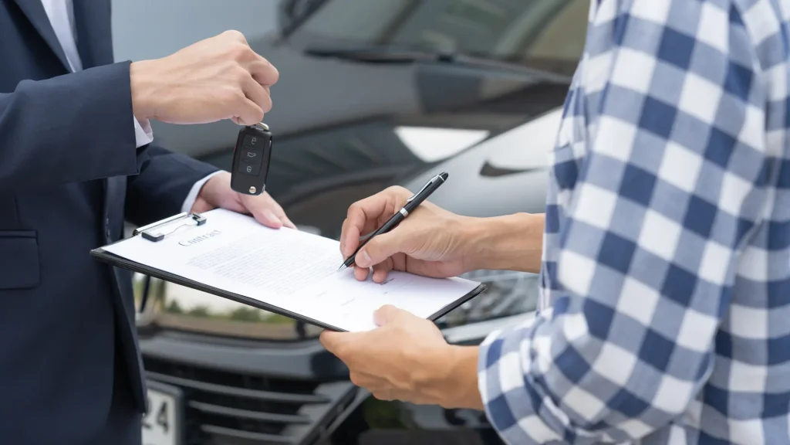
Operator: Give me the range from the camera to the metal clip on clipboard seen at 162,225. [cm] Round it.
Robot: 109 centimeters
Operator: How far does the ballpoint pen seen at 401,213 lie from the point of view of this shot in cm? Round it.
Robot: 107 centimeters
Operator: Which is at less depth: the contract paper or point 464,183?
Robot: The contract paper
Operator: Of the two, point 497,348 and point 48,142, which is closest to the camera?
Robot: Point 497,348
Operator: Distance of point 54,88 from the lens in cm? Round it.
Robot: 95 centimeters
